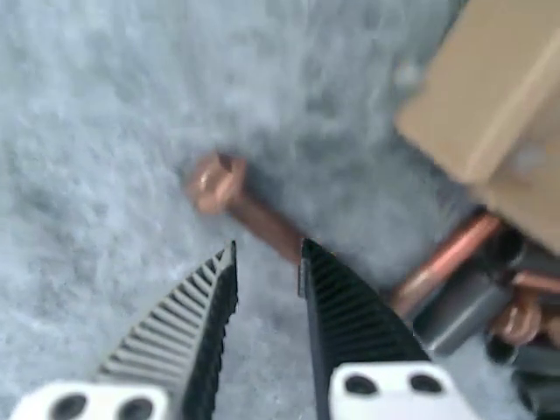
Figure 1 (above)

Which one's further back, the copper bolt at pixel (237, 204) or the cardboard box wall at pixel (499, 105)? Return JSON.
{"value": "copper bolt"}
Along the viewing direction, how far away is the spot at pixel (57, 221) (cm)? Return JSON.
{"value_cm": 13.0}
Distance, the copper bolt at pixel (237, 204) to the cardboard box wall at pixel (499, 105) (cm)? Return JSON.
{"value_cm": 7.1}
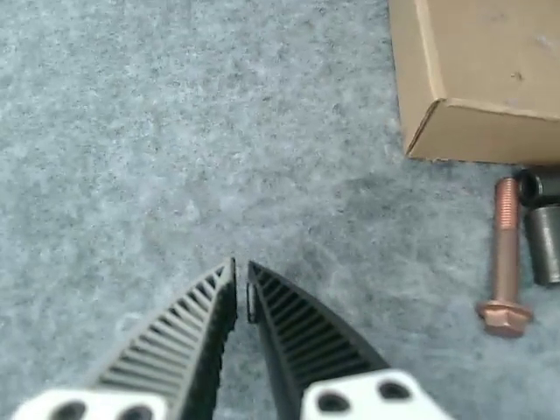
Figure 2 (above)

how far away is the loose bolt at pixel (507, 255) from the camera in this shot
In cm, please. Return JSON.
{"value_cm": 15.6}
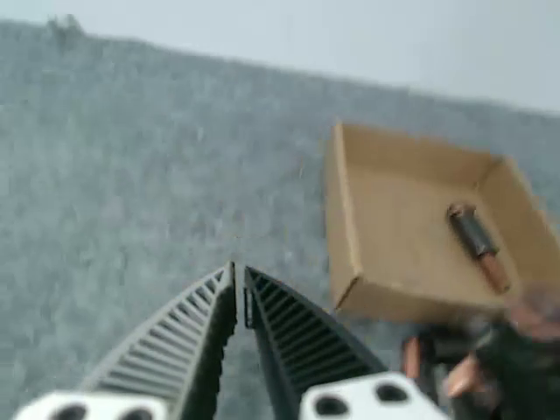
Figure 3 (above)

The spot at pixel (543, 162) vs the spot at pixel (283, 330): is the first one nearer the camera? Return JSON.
{"value": false}
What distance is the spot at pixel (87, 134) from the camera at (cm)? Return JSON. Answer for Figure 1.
{"value_cm": 11.5}
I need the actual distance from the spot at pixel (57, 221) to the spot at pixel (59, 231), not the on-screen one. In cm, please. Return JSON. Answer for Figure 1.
{"value_cm": 0.4}
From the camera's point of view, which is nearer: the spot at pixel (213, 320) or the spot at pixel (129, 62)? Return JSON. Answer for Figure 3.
{"value": "spot at pixel (213, 320)"}
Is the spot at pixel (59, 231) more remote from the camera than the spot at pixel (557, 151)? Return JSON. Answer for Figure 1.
{"value": true}
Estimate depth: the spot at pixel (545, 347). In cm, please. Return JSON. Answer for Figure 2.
{"value_cm": 14.7}
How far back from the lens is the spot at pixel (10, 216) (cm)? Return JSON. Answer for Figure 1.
{"value_cm": 13.0}
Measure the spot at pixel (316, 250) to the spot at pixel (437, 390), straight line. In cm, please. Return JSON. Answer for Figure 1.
{"value_cm": 5.5}
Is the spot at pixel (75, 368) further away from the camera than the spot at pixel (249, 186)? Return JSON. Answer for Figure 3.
{"value": false}
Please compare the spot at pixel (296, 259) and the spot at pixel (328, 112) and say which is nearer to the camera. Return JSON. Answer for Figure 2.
{"value": "spot at pixel (296, 259)"}
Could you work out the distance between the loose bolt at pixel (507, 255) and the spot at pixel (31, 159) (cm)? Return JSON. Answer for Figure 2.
{"value_cm": 20.5}
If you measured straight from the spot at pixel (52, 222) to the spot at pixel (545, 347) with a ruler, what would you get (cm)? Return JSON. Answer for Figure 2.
{"value_cm": 20.1}
